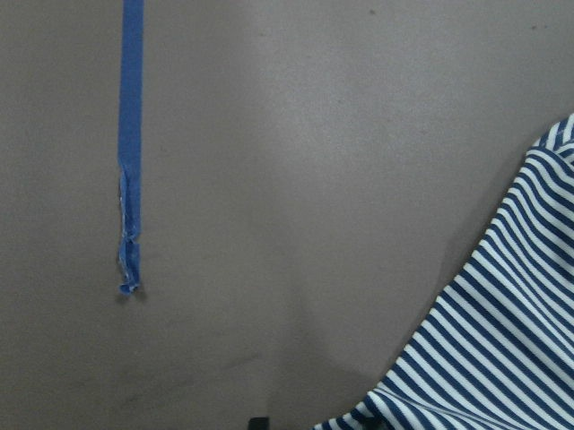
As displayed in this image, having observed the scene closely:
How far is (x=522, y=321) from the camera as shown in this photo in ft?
0.56

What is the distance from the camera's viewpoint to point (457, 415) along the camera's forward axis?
0.16 metres

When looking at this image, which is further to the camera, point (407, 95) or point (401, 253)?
point (407, 95)

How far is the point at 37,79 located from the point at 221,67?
8.4 cm

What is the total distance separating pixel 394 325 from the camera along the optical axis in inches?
6.87

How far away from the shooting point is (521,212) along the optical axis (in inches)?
7.43

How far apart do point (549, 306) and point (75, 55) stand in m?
0.24

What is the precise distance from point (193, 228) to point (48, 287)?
6.0 cm

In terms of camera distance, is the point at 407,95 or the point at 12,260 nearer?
the point at 12,260

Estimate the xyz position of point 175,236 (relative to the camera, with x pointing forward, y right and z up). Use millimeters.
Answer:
(176, -47, -8)

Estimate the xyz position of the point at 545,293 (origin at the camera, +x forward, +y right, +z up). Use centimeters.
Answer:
(18.2, 11.3, -3.3)

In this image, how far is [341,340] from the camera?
0.559 ft

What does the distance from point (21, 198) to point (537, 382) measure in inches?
8.90

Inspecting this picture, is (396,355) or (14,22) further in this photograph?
(14,22)

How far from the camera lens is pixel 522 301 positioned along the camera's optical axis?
0.17 m

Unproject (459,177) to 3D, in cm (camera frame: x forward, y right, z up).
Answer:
(19.7, 8.1, 1.9)

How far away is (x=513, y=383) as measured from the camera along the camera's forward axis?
169 mm

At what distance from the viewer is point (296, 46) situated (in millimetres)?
209

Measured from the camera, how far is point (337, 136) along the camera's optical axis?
0.20 meters

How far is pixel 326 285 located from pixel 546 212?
10.7cm

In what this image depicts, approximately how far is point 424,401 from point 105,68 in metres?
0.20
